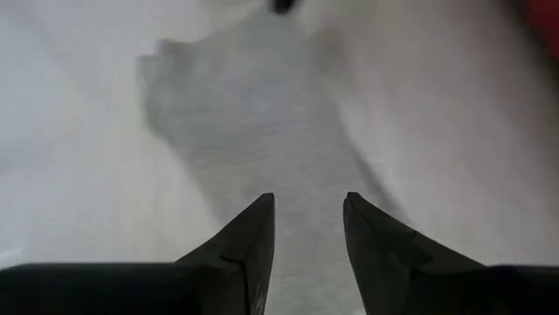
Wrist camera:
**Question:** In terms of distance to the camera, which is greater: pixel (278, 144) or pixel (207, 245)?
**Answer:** pixel (278, 144)

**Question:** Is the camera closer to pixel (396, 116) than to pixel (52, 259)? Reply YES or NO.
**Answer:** NO.

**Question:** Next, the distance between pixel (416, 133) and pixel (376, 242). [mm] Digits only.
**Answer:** 185

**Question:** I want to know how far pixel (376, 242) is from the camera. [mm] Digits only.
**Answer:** 74

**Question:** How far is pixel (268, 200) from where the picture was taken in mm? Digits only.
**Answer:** 96

